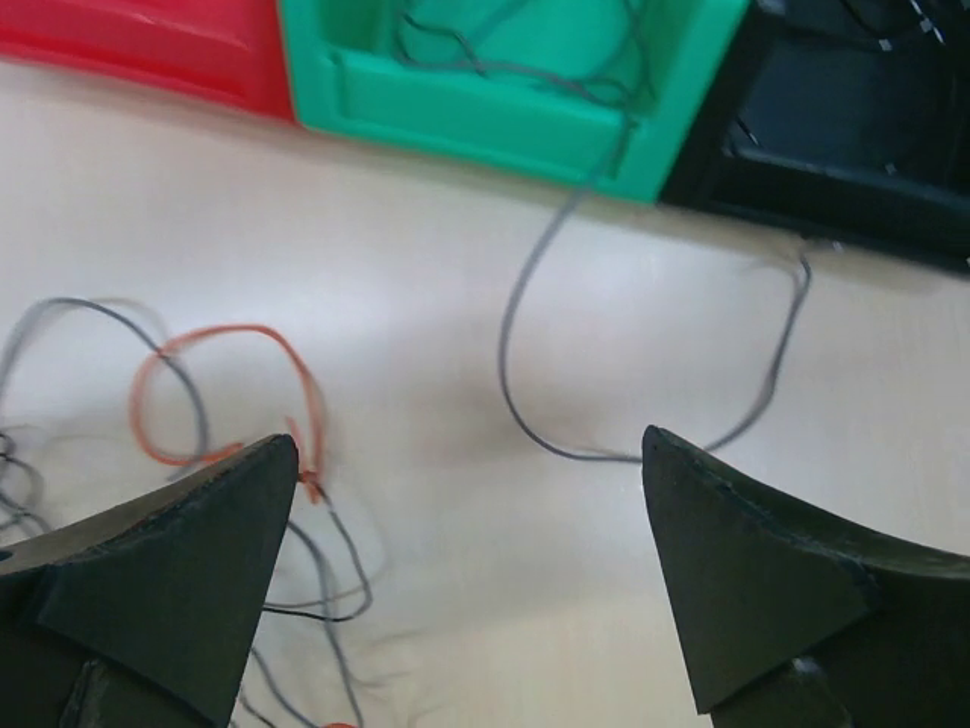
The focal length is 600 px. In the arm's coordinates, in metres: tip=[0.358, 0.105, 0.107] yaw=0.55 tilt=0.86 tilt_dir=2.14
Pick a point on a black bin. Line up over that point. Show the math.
Black bin: at (829, 128)
Going straight down, the gripper lands at: (479, 414)
Error right in the picture ≈ 0.130 m
Error up in the picture ≈ 0.105 m
Picture right, in the arm's axes = (cos(yaw), sin(yaw)) = (cos(0.55), sin(0.55)) = (0.853, 0.523)
Picture up, in the arm's axes = (-sin(yaw), cos(yaw)) = (-0.523, 0.853)
Move = error right × picture right + error up × picture up = 0.130 × (0.853, 0.523) + 0.105 × (-0.523, 0.853) = (0.056, 0.158) m
Target = tip + move = (0.358, 0.105) + (0.056, 0.158) = (0.414, 0.263) m
Length of the move = √(0.056² + 0.158²) = 0.168 m
Already lined up (within 0.02 m)? 0.168 ≥ 0.02, so no
